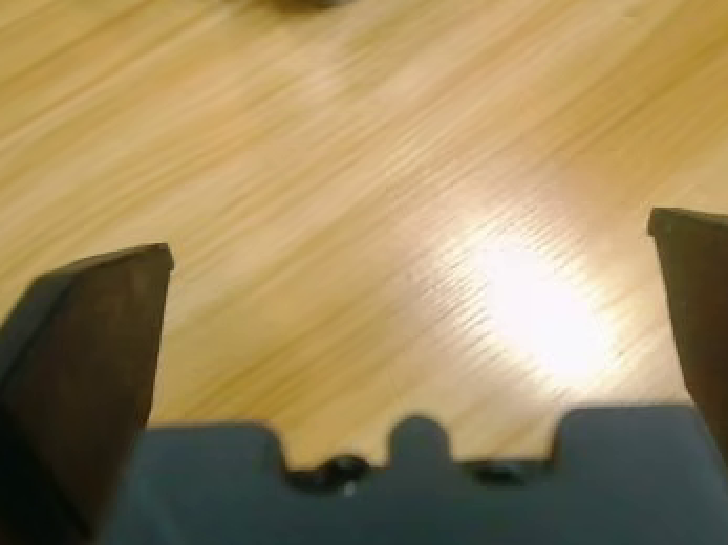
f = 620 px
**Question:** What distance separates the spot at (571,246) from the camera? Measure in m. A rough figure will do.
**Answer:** The distance between the lens and the spot at (571,246) is 0.27m.

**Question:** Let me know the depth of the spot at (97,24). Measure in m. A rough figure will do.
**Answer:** Looking through the camera, the spot at (97,24) is about 0.25m away.

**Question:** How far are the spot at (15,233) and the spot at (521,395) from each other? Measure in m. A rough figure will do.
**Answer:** The Euclidean distance from the spot at (15,233) to the spot at (521,395) measures 0.21m.

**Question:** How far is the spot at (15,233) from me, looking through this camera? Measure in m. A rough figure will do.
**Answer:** The range from the camera to the spot at (15,233) is 0.24m.

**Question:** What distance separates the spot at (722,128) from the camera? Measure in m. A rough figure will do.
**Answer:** The spot at (722,128) sits 0.29m from the camera.

